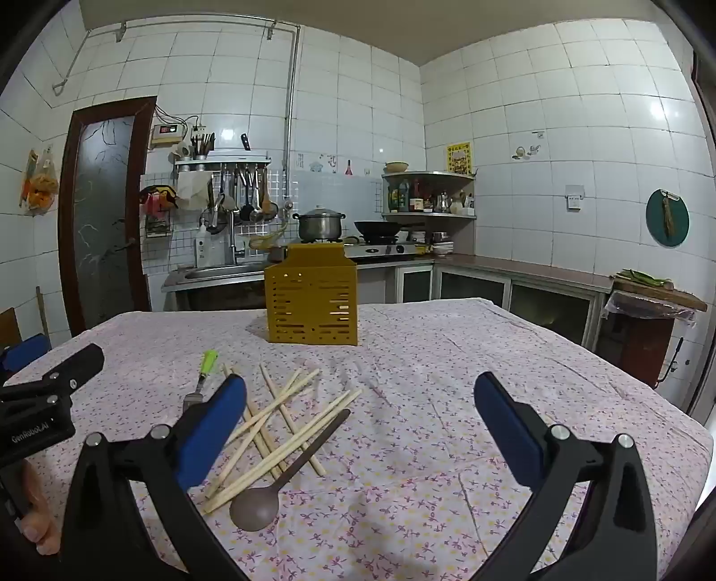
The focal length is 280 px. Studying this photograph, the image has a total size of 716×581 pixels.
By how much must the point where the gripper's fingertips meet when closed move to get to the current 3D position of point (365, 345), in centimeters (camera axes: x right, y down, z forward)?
(0.9, 4.7, 31.5)

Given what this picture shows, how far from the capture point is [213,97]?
1.22 m

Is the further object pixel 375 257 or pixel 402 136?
pixel 402 136

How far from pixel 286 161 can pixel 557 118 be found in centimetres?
189.2

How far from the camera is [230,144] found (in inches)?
54.41

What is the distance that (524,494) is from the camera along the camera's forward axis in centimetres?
14.0

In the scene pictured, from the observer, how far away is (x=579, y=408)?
220 mm

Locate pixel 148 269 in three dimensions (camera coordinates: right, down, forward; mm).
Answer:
(-1229, -141, 1262)

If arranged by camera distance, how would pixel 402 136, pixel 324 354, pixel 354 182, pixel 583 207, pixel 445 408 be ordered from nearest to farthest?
pixel 445 408 < pixel 324 354 < pixel 583 207 < pixel 354 182 < pixel 402 136

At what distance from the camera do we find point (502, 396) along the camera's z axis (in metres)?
0.08

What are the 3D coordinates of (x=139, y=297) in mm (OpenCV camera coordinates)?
(-1300, 21, 1253)

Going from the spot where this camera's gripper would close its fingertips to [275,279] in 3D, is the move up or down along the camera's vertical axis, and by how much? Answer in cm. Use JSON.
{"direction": "up", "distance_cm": 6.0}

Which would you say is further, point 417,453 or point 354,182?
point 354,182

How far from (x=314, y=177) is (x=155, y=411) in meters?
1.78

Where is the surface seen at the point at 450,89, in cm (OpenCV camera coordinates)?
(82.0, -182.9, 185.9)

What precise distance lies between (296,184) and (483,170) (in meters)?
1.41

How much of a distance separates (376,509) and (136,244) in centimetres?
171.9

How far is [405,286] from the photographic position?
5.293 ft

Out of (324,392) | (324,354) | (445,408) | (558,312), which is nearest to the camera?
(445,408)

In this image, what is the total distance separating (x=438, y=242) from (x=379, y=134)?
1012 millimetres

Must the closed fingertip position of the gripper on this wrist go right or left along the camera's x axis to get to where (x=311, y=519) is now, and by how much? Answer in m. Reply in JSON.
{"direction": "left", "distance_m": 0.034}

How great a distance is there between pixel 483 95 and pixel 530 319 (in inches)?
70.19

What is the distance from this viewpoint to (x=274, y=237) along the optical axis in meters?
1.64

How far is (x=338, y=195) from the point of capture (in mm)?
1885

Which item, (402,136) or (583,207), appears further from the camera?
(402,136)

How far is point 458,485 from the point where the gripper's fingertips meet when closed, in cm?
13.9

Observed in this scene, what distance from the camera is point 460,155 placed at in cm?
198.4
